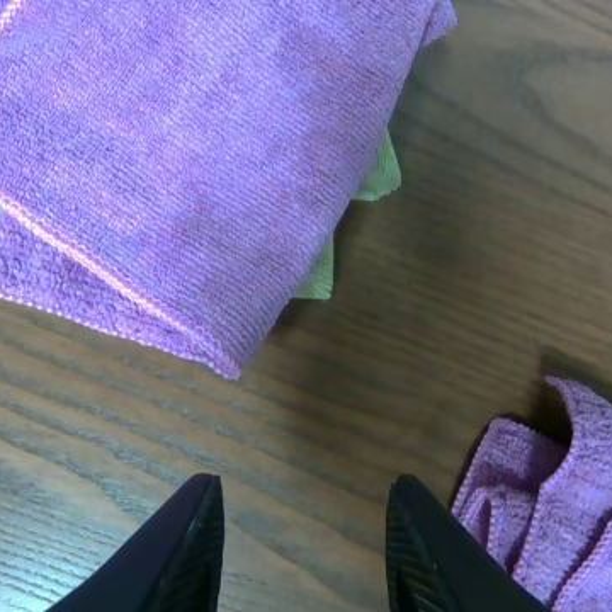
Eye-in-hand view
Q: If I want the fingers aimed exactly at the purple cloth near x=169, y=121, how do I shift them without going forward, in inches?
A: 1.5 inches left and 1.9 inches up.
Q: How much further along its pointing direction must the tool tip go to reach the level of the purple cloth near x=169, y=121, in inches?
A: 4.1 inches.
